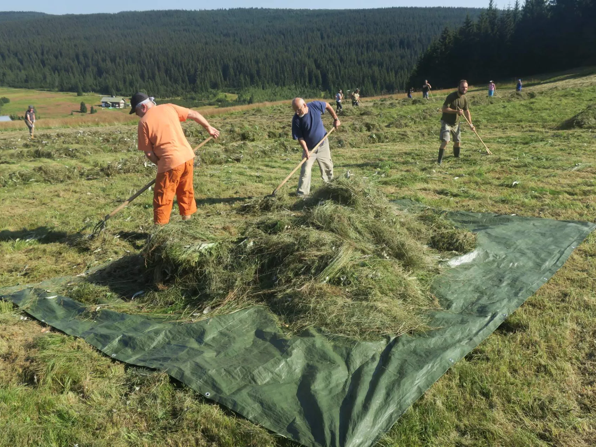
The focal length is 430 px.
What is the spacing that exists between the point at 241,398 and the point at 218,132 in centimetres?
391

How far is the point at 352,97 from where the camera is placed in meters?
29.8

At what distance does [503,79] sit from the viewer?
50.5 m

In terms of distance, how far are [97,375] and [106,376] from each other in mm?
80

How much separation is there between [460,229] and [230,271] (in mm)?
2761

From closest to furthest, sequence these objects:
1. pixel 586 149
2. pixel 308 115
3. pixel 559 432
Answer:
pixel 559 432, pixel 308 115, pixel 586 149

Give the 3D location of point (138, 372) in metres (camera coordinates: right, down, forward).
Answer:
(-1.12, 1.05, 3.07)

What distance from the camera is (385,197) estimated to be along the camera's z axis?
17.7ft

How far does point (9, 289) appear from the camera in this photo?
4475 millimetres

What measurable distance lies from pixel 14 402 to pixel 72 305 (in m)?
1.31

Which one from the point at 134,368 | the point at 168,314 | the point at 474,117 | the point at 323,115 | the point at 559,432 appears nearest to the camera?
the point at 559,432

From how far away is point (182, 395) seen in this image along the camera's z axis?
111 inches

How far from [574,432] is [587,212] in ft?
14.3

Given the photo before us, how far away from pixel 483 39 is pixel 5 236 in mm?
63460

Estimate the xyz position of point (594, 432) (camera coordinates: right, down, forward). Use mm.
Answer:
(1664, 1172, 2389)

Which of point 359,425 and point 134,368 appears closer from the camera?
point 359,425

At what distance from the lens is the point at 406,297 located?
12.1 ft

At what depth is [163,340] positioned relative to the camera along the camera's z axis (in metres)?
3.41

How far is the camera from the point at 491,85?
26.9m

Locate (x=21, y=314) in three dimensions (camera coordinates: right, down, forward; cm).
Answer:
(-257, 84, 405)

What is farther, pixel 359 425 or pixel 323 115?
pixel 323 115

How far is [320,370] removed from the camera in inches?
114

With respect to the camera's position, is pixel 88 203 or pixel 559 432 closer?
pixel 559 432
